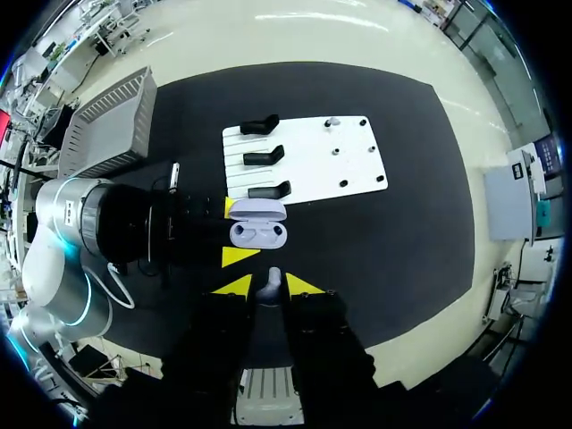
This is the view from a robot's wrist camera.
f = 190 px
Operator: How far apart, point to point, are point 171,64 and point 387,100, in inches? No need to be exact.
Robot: Close to 24 inches.
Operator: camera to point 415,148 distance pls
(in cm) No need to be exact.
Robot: 34 centimeters or so.
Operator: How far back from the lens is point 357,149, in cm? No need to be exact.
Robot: It's 33 centimeters away.
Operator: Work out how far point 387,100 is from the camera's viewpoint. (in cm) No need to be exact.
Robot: Looks like 35 centimeters.
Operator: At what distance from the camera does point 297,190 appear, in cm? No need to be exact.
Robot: 32 centimeters from the camera.
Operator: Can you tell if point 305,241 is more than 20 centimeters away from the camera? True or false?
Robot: true
